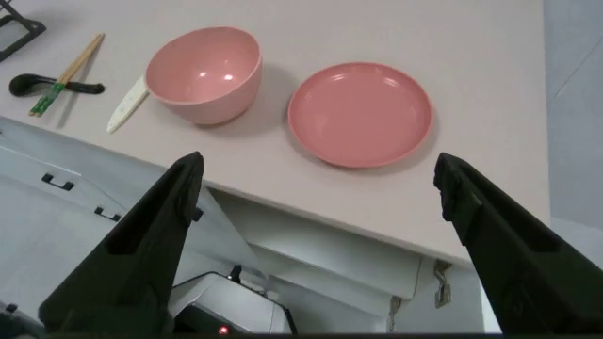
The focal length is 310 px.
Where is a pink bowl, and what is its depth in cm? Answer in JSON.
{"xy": [202, 72], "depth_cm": 42.8}
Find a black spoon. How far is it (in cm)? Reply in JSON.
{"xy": [23, 86], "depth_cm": 48.4}
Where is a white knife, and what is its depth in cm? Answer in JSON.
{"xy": [126, 104], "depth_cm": 44.1}
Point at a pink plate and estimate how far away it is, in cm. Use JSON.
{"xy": [359, 112], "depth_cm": 38.8}
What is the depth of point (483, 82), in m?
0.389
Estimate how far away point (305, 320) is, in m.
0.966
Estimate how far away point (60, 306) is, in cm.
6.2
